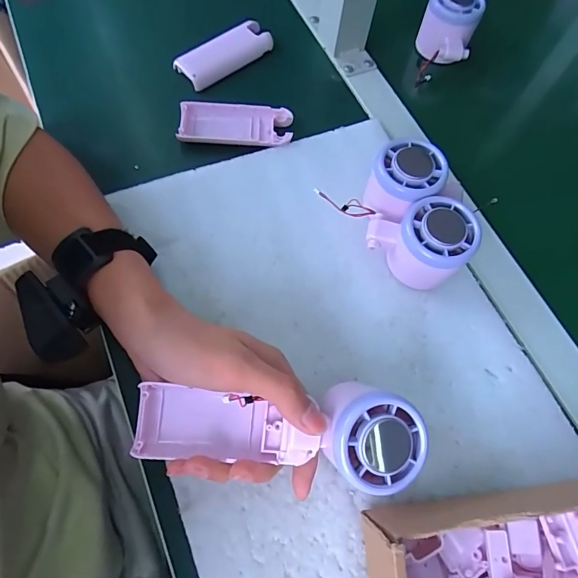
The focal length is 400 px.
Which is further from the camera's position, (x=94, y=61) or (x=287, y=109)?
(x=94, y=61)

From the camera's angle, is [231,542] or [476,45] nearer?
[231,542]

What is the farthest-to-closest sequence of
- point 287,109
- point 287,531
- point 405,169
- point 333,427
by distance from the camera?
point 287,109
point 405,169
point 287,531
point 333,427

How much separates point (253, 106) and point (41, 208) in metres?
0.211

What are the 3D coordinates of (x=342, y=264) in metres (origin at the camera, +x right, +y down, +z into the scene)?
(0.043, -0.020, 0.325)

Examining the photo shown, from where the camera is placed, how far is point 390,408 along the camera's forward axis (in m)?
0.229

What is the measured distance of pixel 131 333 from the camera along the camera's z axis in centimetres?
24.5

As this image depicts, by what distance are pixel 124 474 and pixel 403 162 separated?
0.382 metres

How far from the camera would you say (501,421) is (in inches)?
11.49

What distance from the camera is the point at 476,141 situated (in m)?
0.874

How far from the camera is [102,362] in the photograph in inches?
20.59

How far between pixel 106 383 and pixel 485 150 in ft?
2.821

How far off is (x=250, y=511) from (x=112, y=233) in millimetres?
207

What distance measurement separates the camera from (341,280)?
1.056ft

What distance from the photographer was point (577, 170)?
0.803 meters

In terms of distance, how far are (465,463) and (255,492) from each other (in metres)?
0.145

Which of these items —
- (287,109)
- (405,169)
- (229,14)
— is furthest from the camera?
(229,14)

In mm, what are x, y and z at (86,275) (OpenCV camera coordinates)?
(-134, -9, 267)

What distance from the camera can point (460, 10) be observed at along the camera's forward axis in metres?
0.407

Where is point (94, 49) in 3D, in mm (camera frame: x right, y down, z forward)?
(-421, -519, 874)

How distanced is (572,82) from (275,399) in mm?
789

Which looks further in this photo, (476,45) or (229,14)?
(476,45)

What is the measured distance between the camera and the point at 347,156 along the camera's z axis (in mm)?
349
